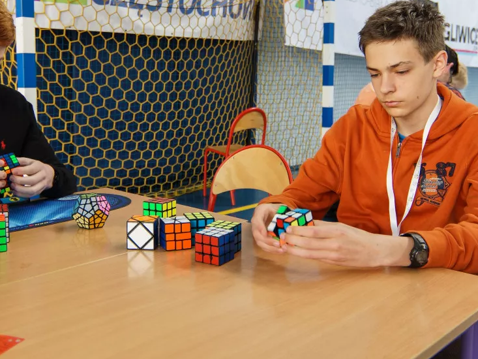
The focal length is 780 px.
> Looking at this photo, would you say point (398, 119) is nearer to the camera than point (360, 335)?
No.
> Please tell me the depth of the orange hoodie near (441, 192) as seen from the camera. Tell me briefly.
140 cm, roughly.
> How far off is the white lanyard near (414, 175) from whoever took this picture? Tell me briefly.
Maybe 141 cm.
